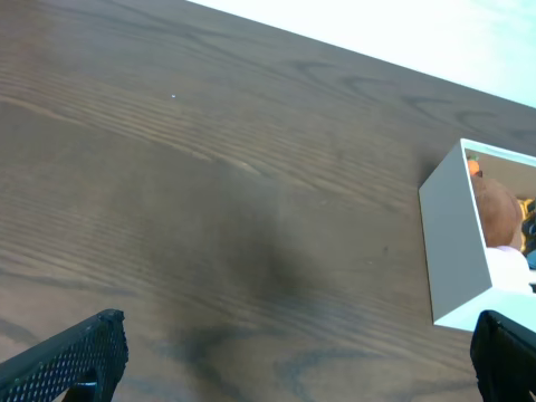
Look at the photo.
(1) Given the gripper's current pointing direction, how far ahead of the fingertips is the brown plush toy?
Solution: 10.6 inches
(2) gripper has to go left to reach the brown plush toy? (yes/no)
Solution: No
